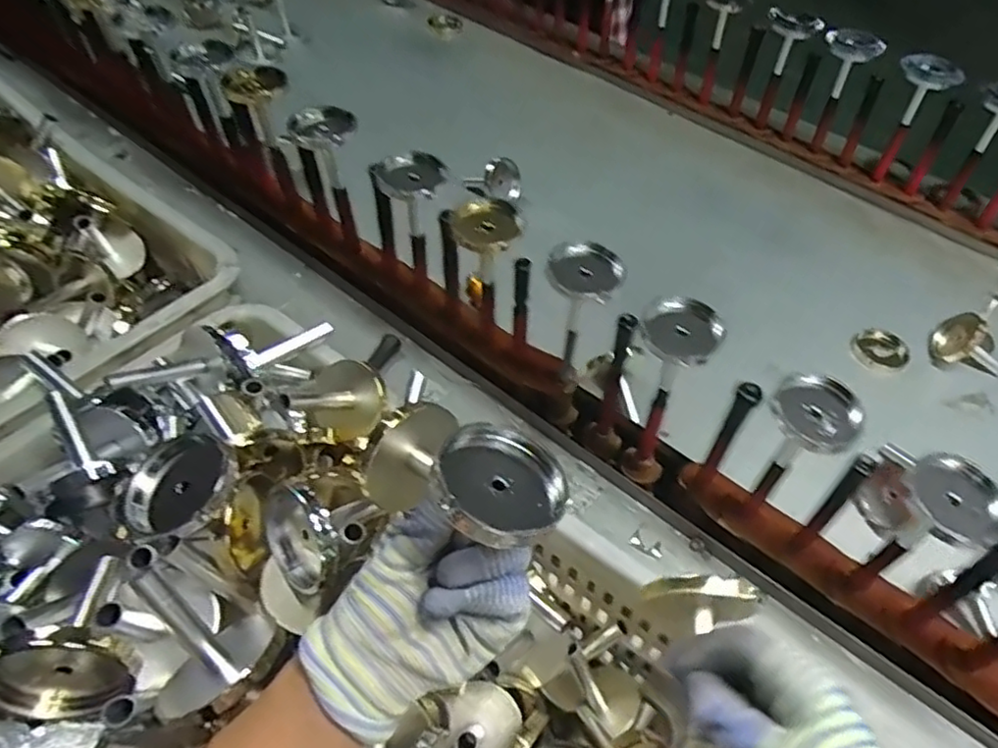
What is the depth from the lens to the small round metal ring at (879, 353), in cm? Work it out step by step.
Edge pixels: (851, 351), (909, 351)
Physical size across the view ≈ 7.1 cm
Size in pixels = 909 − 851 = 58 px
Focal length ≈ 640 px
Depth = focal length × physical size ÷ size in pixels = 640 × 7.1 ÷ 58 = 78.3 cm
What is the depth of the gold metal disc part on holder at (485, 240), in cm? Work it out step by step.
Edge pixels: (477, 198), (477, 306)
Physical size across the view ≈ 10.5 cm
Size in pixels = 306 − 198 = 108 px
Depth = focal length × physical size ÷ size in pixels = 640 × 10.5 ÷ 108 = 62.2 cm
